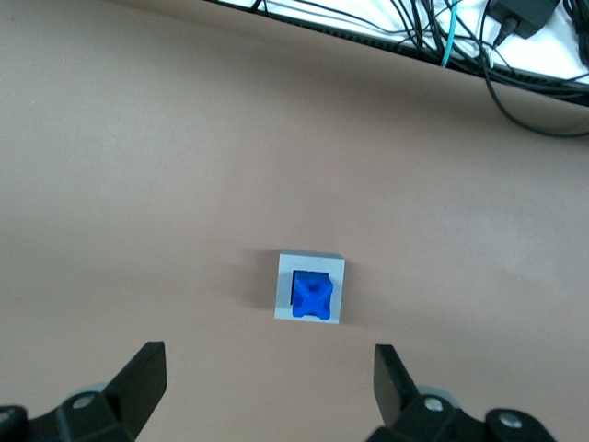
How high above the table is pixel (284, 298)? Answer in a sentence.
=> It's 8 cm up.
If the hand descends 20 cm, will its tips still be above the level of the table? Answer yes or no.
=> Yes
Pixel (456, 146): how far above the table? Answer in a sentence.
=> Its height is 0 cm.
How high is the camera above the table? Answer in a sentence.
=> It's 57 cm up.
